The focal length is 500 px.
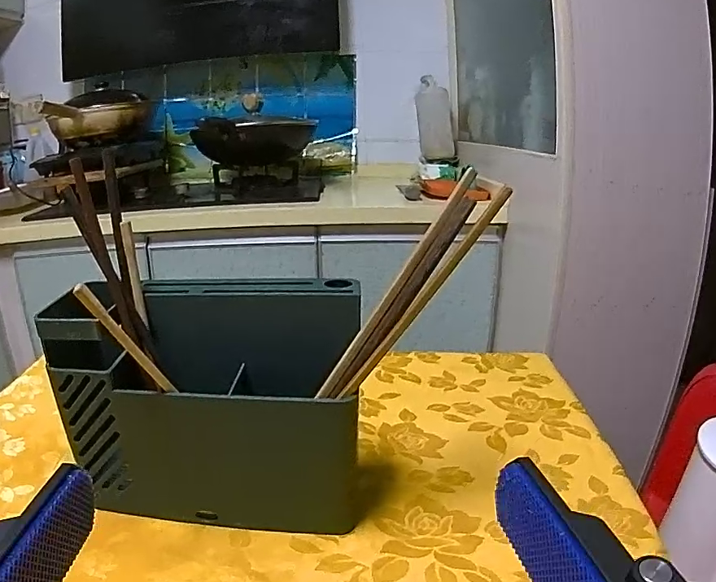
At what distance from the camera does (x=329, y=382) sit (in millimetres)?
314

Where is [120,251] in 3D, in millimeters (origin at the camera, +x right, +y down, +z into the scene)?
(-153, -28, 298)

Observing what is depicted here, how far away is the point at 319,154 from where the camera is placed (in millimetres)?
1497

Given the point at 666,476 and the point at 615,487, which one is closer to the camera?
the point at 615,487

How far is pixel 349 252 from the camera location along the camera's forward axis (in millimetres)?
1020

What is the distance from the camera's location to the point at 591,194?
72.2cm

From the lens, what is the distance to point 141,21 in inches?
47.65

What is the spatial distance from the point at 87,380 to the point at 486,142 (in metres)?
1.113

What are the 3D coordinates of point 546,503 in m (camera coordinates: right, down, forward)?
(0.040, 0.042, 0.091)

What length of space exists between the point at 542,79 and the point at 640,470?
2.627ft

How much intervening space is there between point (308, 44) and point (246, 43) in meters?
0.175

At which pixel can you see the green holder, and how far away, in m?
(235, 446), 0.296 m

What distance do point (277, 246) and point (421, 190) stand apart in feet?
1.180

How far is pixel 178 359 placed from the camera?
12.81 inches

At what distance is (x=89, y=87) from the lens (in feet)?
4.504

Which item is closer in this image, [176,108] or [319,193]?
[319,193]

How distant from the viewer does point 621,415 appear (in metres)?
0.855
